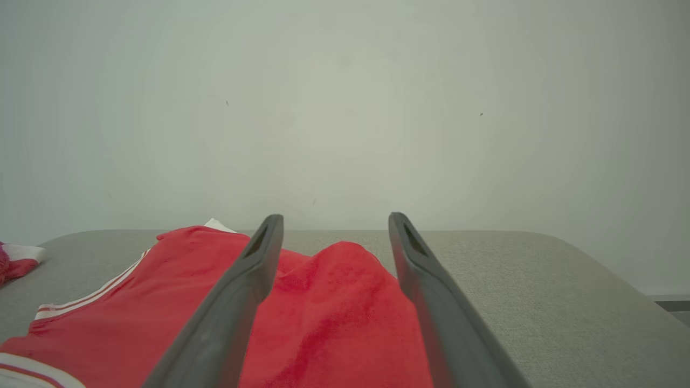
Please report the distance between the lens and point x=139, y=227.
740 millimetres, roughly.
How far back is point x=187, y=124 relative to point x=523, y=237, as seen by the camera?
I'd say 154 millimetres.
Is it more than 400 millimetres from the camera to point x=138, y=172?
Yes.
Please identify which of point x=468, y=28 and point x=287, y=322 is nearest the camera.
I'd say point x=287, y=322.
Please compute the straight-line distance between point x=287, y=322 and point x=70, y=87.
Roughly 846 millimetres.
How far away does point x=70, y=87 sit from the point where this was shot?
It's about 623 millimetres away.
